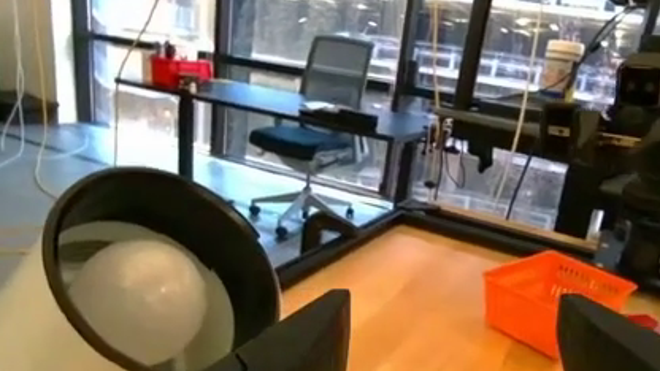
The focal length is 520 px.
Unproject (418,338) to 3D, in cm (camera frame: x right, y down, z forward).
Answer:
(8.7, 15.1, 49.1)

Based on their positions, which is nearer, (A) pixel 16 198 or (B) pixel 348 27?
(A) pixel 16 198

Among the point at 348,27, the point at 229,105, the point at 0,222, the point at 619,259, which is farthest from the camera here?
the point at 348,27

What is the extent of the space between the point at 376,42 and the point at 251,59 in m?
0.992

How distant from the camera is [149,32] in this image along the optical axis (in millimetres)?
4386

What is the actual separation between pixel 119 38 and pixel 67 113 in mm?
785

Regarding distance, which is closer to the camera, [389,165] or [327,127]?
[327,127]

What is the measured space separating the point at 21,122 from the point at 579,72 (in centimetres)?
447.1

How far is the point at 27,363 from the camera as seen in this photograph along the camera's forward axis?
212 millimetres

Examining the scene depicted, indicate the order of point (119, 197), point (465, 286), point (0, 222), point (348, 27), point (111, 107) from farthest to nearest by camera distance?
1. point (111, 107)
2. point (348, 27)
3. point (0, 222)
4. point (465, 286)
5. point (119, 197)

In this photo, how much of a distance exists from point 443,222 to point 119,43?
4291 millimetres

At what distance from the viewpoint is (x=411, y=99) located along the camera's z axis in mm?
3596

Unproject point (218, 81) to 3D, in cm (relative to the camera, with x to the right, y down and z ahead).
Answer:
(-60.1, -56.9, 301.3)

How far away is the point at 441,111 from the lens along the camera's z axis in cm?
127.9

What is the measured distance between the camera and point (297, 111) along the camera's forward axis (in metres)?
2.384

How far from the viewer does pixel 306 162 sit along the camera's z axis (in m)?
3.014

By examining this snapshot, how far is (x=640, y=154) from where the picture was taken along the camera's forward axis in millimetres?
472

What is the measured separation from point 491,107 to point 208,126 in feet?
10.705

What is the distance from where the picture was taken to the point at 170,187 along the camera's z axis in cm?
27.6

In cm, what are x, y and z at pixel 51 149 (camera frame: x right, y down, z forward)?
(-206.9, -25.6, 422.6)

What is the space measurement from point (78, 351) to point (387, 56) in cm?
355.1

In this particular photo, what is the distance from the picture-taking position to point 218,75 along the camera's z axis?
13.636ft

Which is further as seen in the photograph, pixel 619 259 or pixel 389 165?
pixel 389 165
